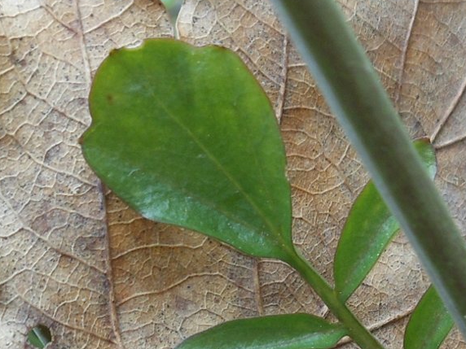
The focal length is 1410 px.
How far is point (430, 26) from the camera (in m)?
0.12
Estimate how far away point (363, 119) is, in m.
0.09
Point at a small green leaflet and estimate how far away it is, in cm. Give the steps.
Pixel: (193, 145)
Edges: (108, 58), (292, 255)
Span in the image = sqrt((292 - 108)^2 + (255 - 58)^2) = 270 px
Physical span: about 1.9 cm
Distance from the camera = focal length * physical span / span in the image = 1410 * 1.9 / 270 = 9.9 cm
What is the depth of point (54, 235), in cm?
11.7
